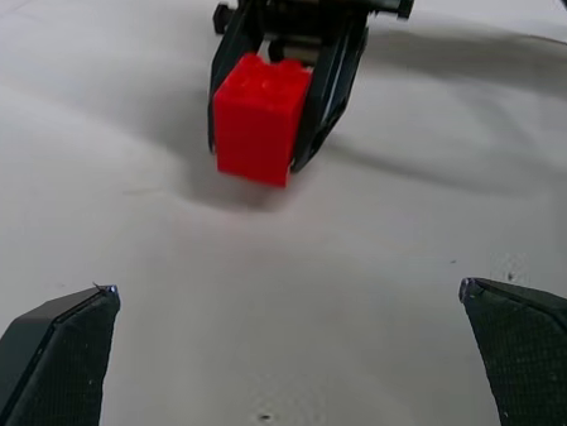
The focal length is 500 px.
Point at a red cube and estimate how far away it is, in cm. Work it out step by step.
Position in the image: (256, 118)
Edge pixels: (241, 178), (268, 62)
Span in the image = sqrt((268 - 241)^2 + (178 - 62)^2) = 119 px
Real span ≈ 4.6 cm
Depth = focal length * real span / span in the image = 500 * 4.6 / 119 = 19.3 cm
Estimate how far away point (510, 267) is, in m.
0.201
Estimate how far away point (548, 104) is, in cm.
28.5
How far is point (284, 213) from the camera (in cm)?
22.0
